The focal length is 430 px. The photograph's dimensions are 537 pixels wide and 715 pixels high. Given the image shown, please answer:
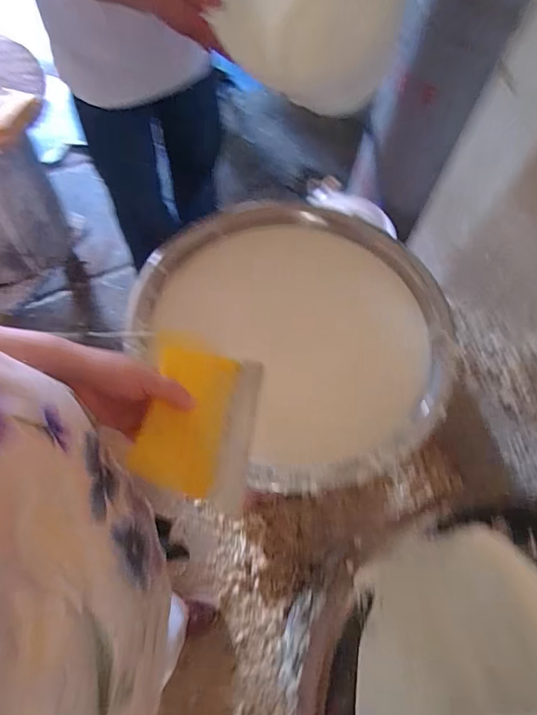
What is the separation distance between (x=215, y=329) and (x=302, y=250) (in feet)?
0.803

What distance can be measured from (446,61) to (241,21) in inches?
20.67

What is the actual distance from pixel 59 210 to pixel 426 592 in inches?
58.55

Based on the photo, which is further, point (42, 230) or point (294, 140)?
point (294, 140)

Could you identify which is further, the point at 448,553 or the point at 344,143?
the point at 344,143

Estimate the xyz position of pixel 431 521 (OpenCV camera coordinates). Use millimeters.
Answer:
(232, 233, 607)

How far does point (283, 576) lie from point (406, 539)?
0.690m

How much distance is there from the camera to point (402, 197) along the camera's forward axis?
1.405 metres

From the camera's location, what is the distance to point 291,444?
2.602 feet

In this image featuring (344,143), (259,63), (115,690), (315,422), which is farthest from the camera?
(344,143)

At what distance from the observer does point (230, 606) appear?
1145mm

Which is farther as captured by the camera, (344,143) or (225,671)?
(344,143)

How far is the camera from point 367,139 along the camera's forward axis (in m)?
1.342

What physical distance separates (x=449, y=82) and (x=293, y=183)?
3.145 ft

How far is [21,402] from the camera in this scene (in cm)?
26.9

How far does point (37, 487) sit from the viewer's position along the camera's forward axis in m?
0.251

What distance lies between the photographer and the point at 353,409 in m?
0.784

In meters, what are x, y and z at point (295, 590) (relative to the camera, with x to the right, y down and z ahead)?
(0.073, 0.627, 1.150)

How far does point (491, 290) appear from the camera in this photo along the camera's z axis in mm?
963

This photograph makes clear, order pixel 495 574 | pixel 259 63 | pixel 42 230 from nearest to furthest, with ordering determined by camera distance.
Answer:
pixel 495 574, pixel 259 63, pixel 42 230

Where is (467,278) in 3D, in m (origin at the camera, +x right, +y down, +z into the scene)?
(0.480, -0.191, 1.031)

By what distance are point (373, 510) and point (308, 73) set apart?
3.995 feet

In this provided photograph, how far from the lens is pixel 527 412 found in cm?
97.7
